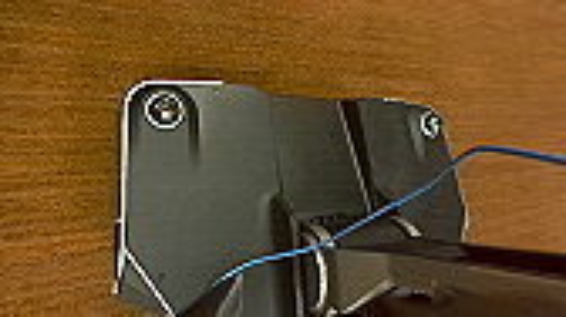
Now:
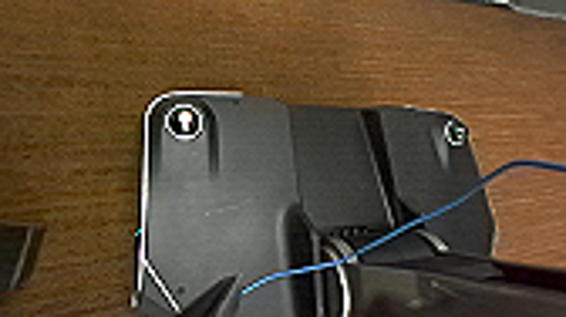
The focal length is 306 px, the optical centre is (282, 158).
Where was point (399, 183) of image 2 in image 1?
[375, 171]
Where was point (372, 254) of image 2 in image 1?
[349, 238]
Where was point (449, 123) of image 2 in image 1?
[425, 114]
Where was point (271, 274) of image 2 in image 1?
[249, 261]
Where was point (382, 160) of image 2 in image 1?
[361, 149]
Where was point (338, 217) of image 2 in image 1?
[317, 205]
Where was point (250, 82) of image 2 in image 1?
[232, 71]
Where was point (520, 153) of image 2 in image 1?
[492, 143]
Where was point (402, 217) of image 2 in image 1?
[378, 204]
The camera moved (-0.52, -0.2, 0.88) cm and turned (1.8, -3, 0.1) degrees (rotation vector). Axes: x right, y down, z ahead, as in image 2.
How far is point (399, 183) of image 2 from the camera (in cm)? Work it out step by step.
Match in image 1: (375, 171)
Lens distortion: small
With the camera's turn undone = (375, 171) rotated by (-1.8, 3, -0.1) degrees = (393, 181)
Shift in x = 393 − 399 = -6 px, too small to triangulate
Estimated depth ≈ 55.7 cm
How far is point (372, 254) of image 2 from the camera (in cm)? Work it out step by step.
Match in image 1: (349, 238)
Lens distortion: small
With the camera's turn undone = (349, 238) rotated by (-1.8, 3, -0.1) degrees = (367, 249)
Shift in x = 367 − 372 = -5 px, too small to triangulate
Estimated depth ≈ 39.2 cm
